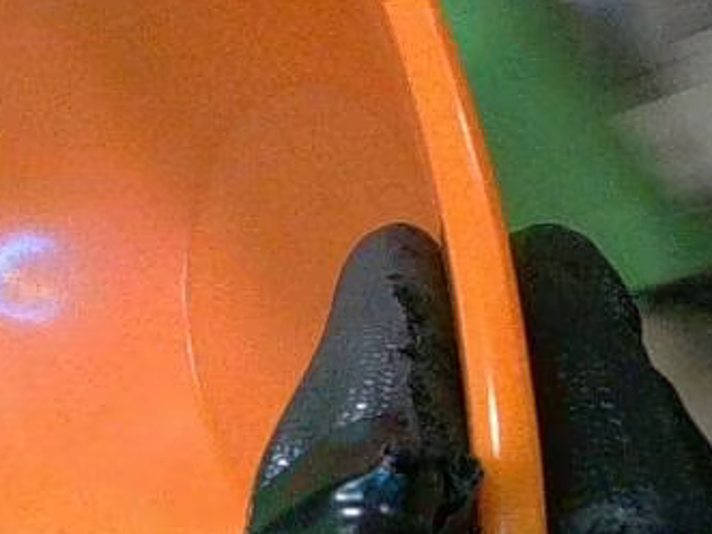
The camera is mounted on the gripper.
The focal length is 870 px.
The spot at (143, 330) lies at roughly 20.0 cm from the camera.
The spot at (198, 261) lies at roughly 18.7 cm from the camera.
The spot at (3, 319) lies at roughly 21.9 cm from the camera.
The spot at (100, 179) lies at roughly 19.2 cm from the camera.
